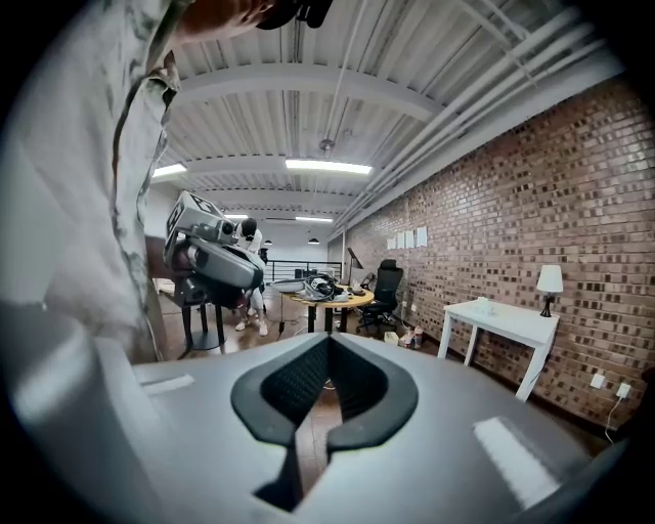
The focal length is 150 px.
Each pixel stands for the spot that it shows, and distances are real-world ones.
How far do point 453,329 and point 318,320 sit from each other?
2046 mm

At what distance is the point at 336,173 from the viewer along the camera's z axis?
8.768 feet

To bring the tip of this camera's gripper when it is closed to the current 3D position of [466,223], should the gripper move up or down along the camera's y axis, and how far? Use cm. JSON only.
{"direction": "up", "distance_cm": 43.8}

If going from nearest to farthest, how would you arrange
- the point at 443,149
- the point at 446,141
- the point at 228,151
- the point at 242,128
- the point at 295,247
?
1. the point at 446,141
2. the point at 443,149
3. the point at 242,128
4. the point at 228,151
5. the point at 295,247

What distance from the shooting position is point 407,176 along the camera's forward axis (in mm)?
2348

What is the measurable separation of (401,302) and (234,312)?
10.174ft

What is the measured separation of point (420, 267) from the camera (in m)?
2.126

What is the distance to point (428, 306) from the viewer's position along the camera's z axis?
6.244ft

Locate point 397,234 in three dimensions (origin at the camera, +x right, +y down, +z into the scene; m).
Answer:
(1.274, -0.442, 2.742)

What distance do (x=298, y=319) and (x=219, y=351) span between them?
4.565 ft

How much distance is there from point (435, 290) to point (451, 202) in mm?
1144

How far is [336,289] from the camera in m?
1.393

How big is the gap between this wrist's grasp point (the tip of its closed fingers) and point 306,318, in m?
2.783

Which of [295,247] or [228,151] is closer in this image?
[228,151]

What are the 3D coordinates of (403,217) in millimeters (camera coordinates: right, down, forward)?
(1320, -730, 2552)

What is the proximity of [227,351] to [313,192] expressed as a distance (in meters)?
3.992

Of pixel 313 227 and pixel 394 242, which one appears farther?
pixel 313 227

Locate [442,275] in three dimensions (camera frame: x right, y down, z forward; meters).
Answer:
(1.432, 0.220, 1.701)

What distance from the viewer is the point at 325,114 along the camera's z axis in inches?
61.17

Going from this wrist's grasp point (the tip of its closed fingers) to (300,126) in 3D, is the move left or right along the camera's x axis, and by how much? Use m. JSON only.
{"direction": "left", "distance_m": 0.404}

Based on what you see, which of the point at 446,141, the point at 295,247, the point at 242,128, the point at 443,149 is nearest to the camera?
the point at 446,141

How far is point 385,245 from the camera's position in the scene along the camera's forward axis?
3207 mm

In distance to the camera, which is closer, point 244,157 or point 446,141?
point 446,141

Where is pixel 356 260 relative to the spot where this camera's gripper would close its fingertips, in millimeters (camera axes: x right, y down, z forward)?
(328, -29, 1701)

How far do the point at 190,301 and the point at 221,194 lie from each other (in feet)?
16.288

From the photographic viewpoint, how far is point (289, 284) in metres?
1.436

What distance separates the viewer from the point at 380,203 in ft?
11.201
